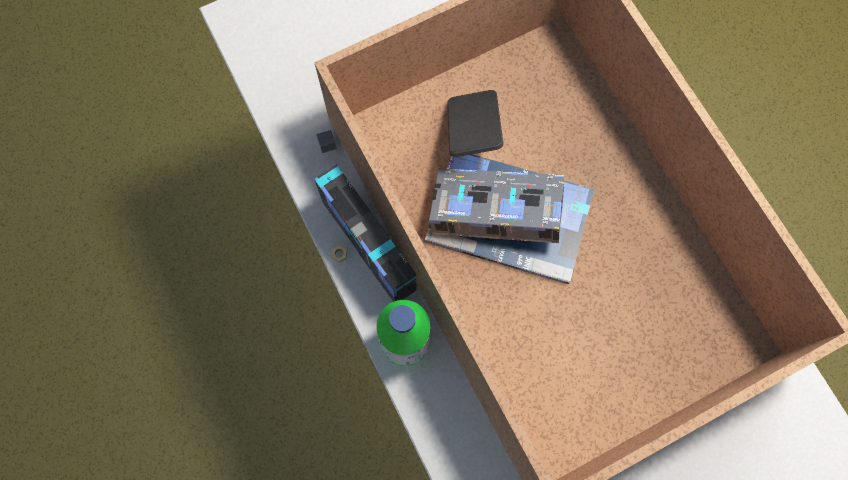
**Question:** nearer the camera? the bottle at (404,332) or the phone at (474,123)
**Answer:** the bottle

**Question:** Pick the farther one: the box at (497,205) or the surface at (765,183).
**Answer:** the surface at (765,183)

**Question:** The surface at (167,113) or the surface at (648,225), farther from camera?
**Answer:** the surface at (167,113)

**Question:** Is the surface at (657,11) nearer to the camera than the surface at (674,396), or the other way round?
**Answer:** the surface at (674,396)

